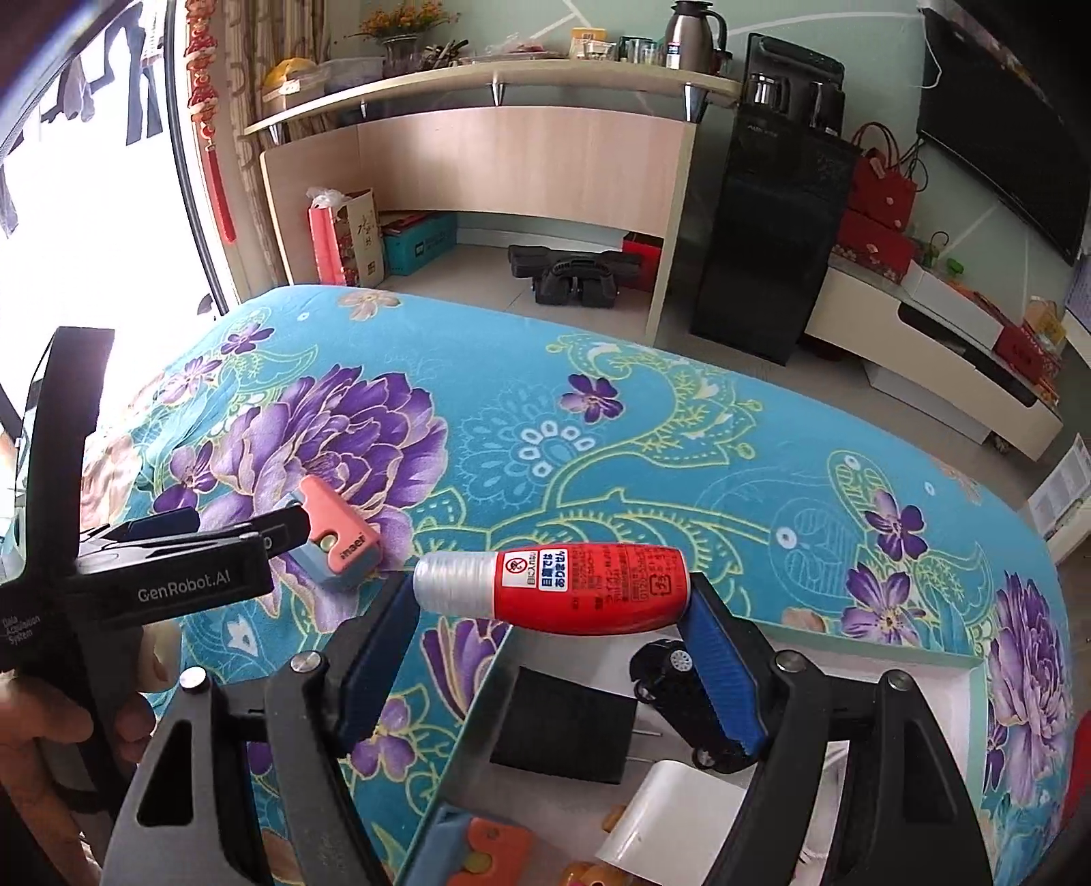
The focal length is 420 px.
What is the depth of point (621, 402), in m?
0.284
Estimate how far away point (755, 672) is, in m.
0.067
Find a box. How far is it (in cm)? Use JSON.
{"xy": [414, 238], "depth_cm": 131.5}
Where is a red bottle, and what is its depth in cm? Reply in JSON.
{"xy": [554, 589], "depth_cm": 10.4}
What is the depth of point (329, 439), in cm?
26.6
